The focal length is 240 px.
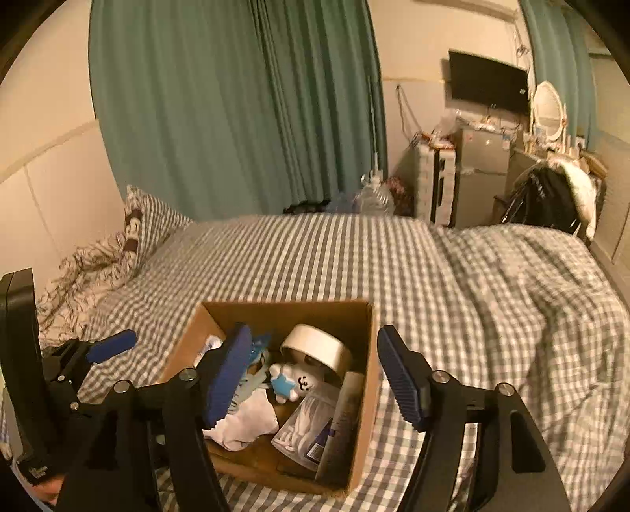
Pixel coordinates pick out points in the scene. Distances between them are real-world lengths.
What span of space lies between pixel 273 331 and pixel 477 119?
2.10m

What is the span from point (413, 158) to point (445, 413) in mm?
2110

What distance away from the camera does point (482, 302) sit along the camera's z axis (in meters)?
0.32

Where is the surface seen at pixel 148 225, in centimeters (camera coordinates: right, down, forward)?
(-48.0, -11.0, 57.5)

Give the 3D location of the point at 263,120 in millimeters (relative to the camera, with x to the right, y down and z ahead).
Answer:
(-415, -1154, 1676)

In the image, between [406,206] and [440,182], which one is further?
[406,206]

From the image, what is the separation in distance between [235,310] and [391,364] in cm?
23.2

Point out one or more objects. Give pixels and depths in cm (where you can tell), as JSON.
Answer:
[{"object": "blue star", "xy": [282, 385], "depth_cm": 25.6}, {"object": "bunched duvet", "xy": [532, 292]}, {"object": "open cardboard box", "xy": [368, 394], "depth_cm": 16.8}]

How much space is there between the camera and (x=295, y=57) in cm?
150.9

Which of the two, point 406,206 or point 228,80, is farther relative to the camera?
point 406,206

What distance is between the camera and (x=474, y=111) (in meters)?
1.33

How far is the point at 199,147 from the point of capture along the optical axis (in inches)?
42.77

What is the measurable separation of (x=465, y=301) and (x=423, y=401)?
340 mm

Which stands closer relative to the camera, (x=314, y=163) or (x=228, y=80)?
(x=228, y=80)

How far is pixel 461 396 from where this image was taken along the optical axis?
0.217 feet

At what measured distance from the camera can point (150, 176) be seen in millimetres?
832

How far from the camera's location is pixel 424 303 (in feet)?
1.17

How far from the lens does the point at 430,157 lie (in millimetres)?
1369
